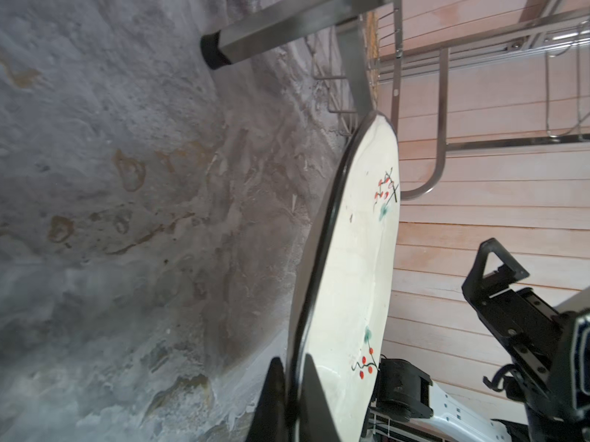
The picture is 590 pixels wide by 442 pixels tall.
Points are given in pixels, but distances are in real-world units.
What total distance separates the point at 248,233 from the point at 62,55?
127mm

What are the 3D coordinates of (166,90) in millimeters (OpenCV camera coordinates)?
(-63, -60, 123)

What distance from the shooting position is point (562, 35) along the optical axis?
64.8cm

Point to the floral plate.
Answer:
(347, 286)

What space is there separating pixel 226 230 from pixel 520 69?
94.4 cm

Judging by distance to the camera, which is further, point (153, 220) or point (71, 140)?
point (153, 220)

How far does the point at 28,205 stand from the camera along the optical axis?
0.08 meters

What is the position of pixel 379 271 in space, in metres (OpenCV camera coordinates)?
(0.074, 0.042, 0.217)

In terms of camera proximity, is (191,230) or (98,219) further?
(191,230)

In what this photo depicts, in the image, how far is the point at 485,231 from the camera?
2.308 ft

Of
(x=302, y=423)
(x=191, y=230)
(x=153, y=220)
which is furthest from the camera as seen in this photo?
(x=191, y=230)

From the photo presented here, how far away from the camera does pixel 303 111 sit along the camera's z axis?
27.3 cm

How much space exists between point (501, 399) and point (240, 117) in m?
0.92

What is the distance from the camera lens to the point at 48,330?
0.08m

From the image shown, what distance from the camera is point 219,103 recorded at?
0.508 feet

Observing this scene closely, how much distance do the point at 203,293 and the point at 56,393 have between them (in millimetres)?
71

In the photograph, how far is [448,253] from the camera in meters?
0.73

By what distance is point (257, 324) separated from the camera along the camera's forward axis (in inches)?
8.07
